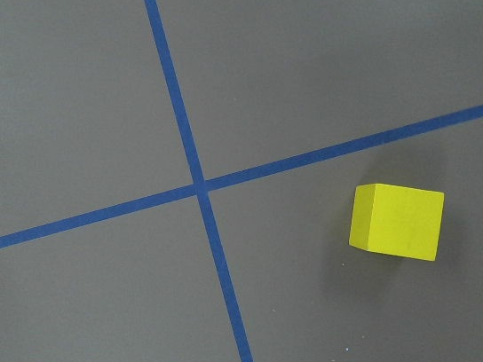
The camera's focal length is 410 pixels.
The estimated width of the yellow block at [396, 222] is 3 in.
